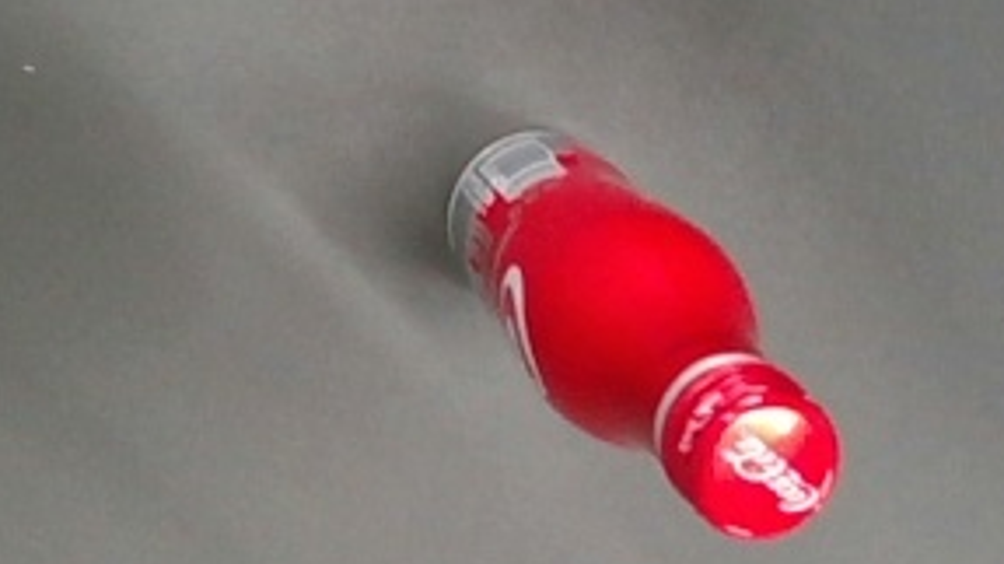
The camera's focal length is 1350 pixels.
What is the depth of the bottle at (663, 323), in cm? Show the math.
True size ≈ 4.5 cm
Opposite edges: (551, 399), (737, 274)
Size in the image = √((737 - 551)² + (399 - 274)²) = 224 px
Depth = focal length × true size / size in the image = 1350 × 4.5 / 224 = 27.1 cm
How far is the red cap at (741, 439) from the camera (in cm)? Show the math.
True size ≈ 3.2 cm
Opposite edges: (679, 377), (815, 513)
Size in the image = √((815 - 679)² + (513 - 377)²) = 192 px
Depth = focal length × true size / size in the image = 1350 × 3.2 / 192 = 22.5 cm
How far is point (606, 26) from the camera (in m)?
0.38
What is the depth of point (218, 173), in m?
0.37
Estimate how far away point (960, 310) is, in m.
0.43
